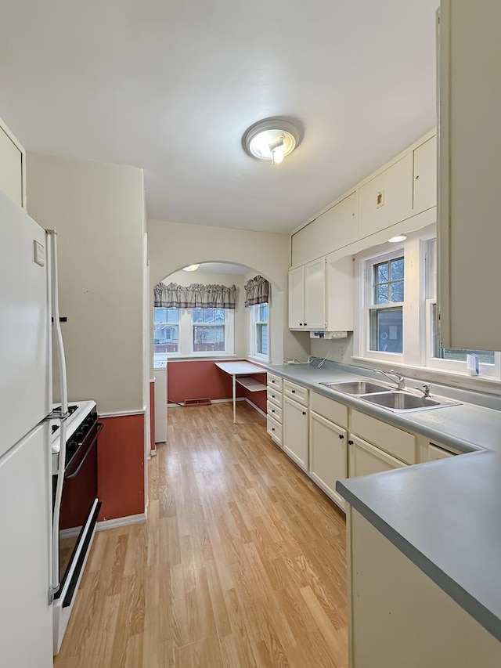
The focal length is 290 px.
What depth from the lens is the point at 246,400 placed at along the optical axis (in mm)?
5449

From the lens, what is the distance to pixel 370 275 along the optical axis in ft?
9.24

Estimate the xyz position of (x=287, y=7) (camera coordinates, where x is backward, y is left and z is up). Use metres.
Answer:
(-1.10, -0.14, 1.25)

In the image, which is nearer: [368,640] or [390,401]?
[368,640]

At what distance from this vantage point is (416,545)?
2.11ft

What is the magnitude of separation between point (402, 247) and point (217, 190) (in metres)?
1.66

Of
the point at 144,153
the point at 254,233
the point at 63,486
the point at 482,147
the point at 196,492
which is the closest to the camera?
the point at 482,147

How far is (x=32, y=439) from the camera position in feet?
2.90

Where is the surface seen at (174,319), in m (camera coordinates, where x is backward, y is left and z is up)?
(-5.51, 1.46, 0.27)

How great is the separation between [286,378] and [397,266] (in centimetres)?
146

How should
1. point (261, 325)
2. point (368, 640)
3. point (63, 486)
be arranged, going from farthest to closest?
point (261, 325)
point (63, 486)
point (368, 640)

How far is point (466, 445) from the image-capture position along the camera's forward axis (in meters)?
1.21

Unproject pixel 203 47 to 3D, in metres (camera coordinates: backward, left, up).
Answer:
(-1.26, 0.20, 1.26)

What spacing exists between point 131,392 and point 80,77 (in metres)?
1.80

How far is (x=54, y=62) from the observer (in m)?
1.33

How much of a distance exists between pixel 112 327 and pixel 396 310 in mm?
2313

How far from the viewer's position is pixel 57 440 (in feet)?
4.32

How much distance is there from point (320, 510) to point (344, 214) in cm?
253

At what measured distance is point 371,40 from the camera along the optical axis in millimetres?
1228

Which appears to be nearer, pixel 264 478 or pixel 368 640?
pixel 368 640

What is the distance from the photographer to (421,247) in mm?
2174

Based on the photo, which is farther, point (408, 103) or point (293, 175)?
point (293, 175)

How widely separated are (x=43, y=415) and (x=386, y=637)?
1.18 meters
